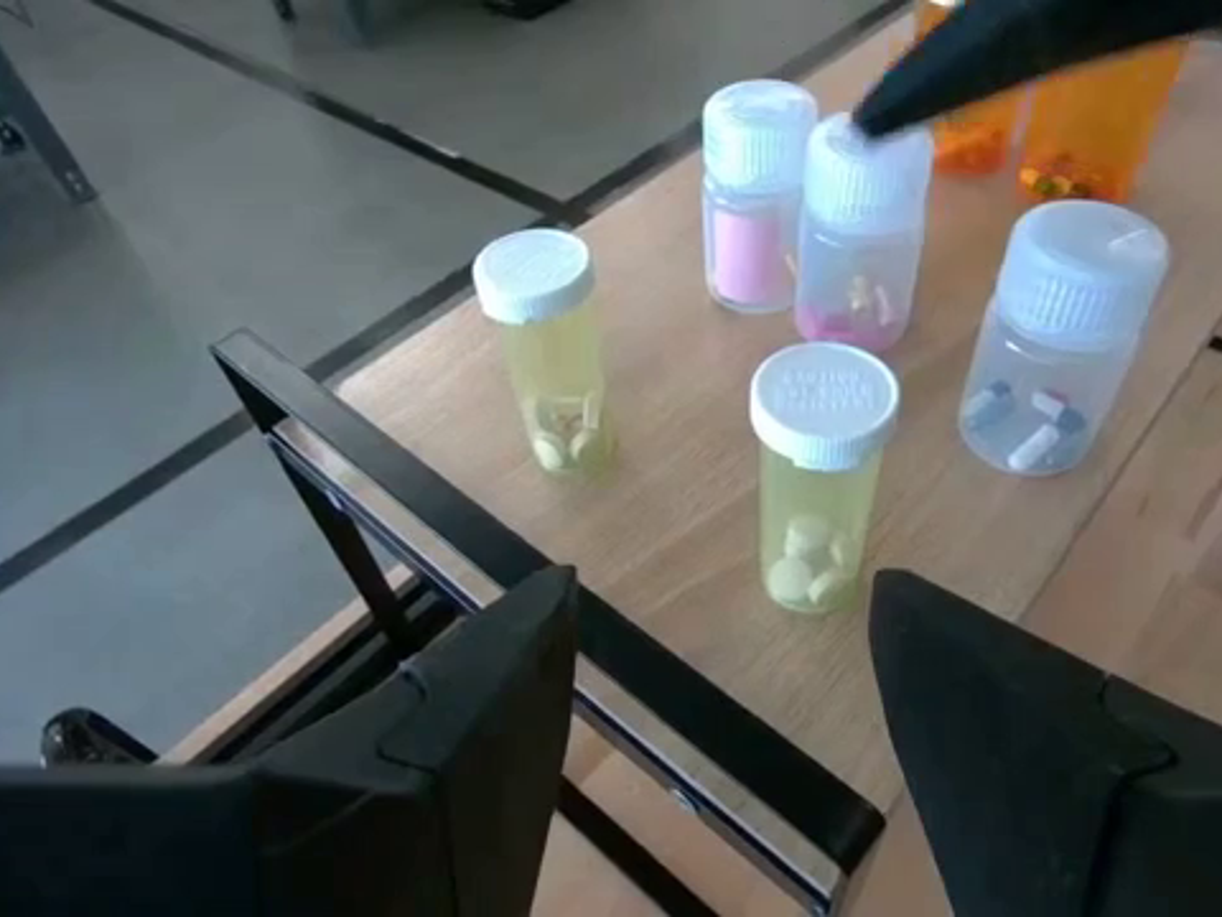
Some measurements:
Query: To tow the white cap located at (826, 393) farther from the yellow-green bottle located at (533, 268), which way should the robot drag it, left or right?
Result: right
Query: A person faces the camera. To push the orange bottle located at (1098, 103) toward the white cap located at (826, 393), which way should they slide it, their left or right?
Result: right
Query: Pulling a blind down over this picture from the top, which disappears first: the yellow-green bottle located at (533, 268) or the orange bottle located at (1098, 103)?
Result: the orange bottle
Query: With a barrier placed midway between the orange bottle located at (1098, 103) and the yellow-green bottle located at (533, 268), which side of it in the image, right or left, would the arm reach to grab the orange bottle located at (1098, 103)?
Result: right
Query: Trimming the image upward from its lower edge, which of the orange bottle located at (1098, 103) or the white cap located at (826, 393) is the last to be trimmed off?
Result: the orange bottle
